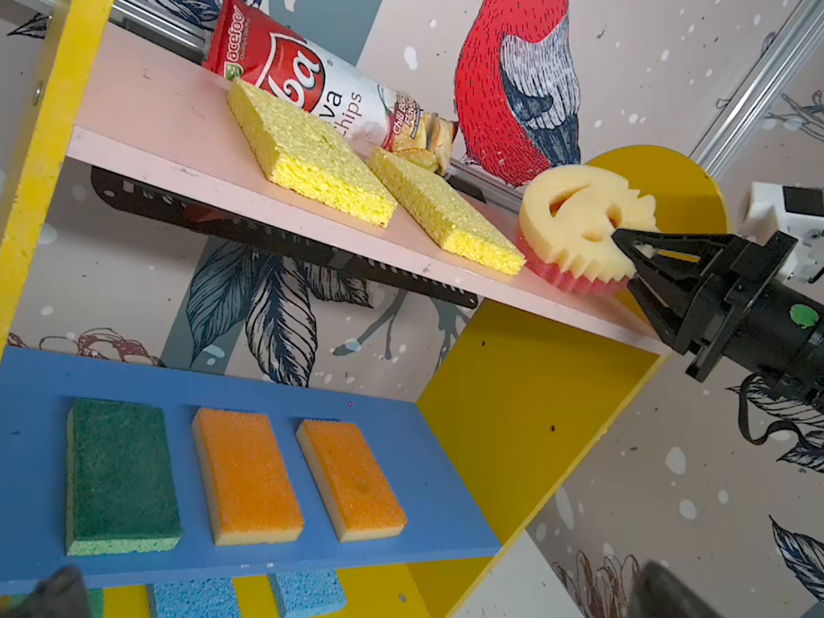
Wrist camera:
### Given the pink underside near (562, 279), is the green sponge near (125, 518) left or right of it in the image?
left

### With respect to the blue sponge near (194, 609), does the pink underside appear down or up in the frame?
up

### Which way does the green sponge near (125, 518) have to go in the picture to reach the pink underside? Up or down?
up

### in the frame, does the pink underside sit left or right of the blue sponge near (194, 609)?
right

